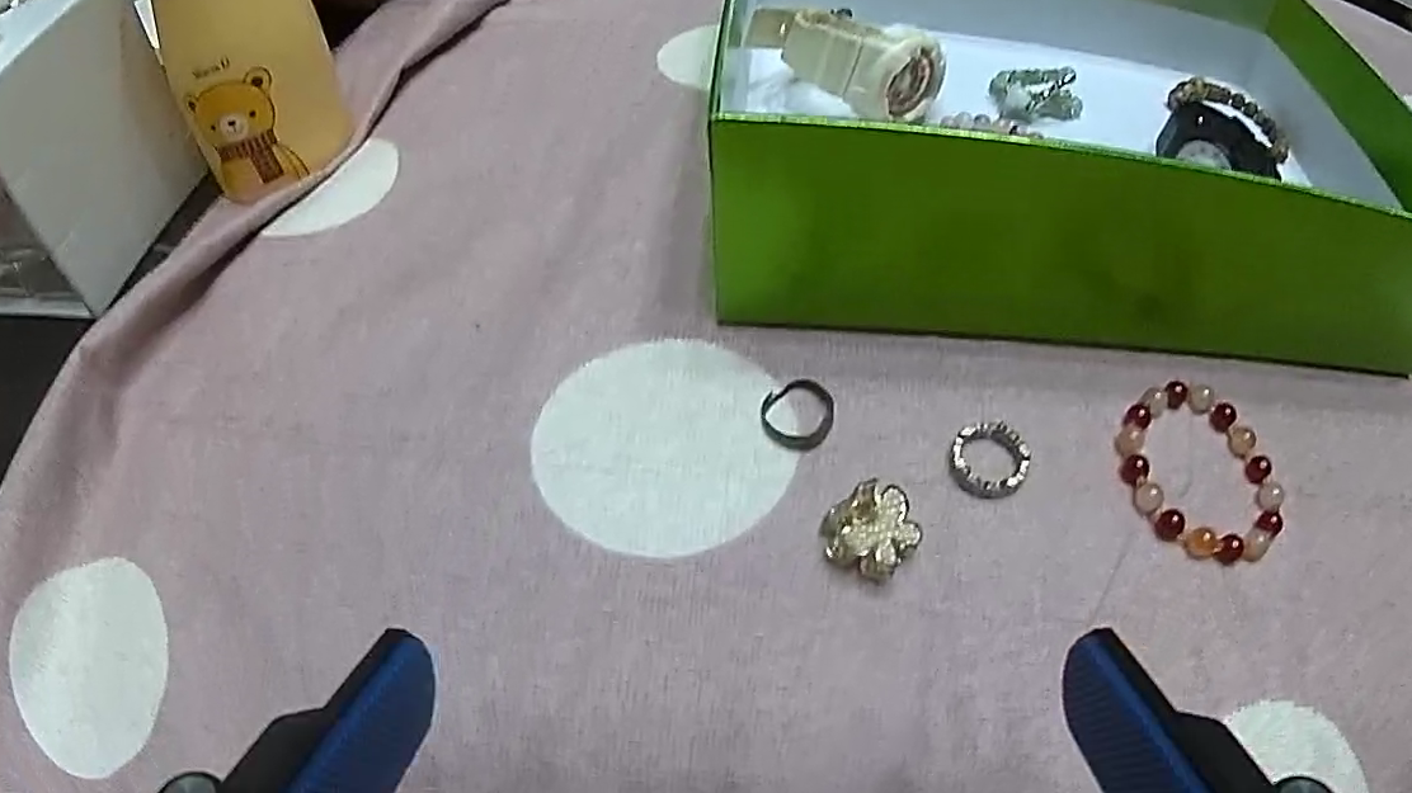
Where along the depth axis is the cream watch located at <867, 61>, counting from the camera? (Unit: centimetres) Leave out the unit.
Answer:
25.9
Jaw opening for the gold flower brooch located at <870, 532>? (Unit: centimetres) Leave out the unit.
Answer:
2.4
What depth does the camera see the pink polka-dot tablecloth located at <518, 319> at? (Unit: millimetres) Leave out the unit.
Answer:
234
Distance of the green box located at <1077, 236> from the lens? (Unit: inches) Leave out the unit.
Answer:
7.6
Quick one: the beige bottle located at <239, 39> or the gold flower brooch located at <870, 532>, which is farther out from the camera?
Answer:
beige bottle
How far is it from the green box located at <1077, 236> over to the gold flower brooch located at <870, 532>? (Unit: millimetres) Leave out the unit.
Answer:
96
